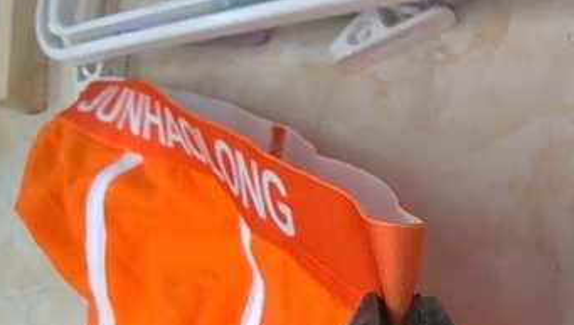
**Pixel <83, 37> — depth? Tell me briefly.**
Roughly 400 millimeters from the viewpoint.

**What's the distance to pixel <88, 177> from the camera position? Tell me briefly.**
Close to 341 millimeters.

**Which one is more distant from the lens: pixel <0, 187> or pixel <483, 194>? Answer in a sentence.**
Pixel <0, 187> is further away.

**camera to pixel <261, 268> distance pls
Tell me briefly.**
About 285 millimeters from the camera.

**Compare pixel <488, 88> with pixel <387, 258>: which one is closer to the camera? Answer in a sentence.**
Pixel <387, 258> is in front.

